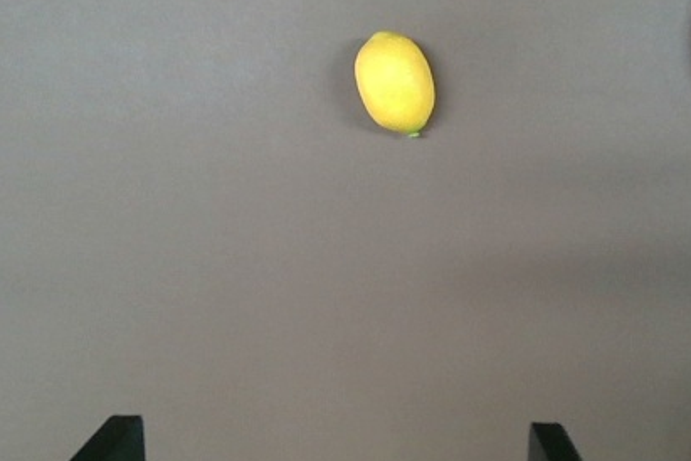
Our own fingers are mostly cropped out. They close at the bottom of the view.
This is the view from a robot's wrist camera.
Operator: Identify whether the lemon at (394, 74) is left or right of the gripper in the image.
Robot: Right.
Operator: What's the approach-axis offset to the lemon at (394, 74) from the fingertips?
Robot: 14.8 inches.
